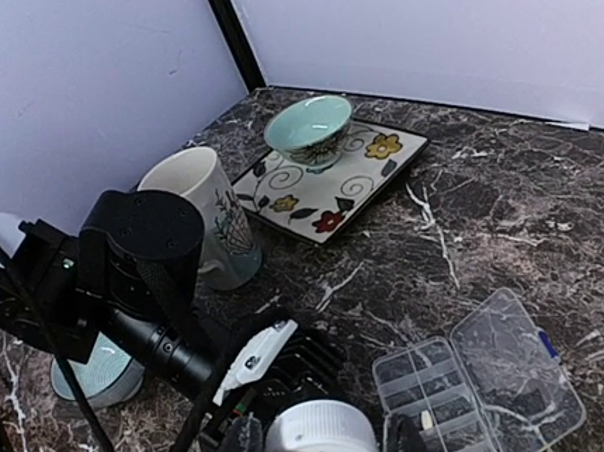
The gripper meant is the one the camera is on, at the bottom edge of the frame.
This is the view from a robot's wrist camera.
Operator: How far left or right should I steer the arm to line up with the mug located at (240, 251)? Measure in inches. Count left as positive.
Robot: 3.3
Operator: Project the fingertip-to-mug located at (240, 251) vector onto the approach axis: how long is it? Measure in inches.
Robot: 14.2
